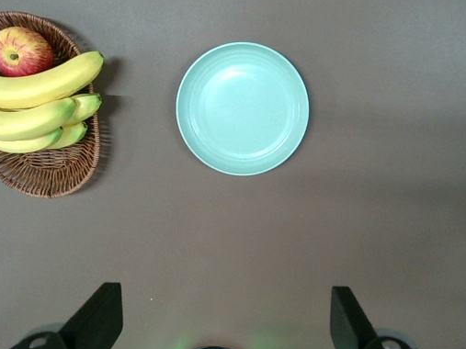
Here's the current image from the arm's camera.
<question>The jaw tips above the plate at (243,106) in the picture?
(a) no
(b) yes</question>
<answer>a</answer>
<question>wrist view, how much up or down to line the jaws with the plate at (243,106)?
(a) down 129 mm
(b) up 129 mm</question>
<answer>b</answer>
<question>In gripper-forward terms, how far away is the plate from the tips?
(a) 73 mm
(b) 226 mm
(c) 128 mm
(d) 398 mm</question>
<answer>d</answer>
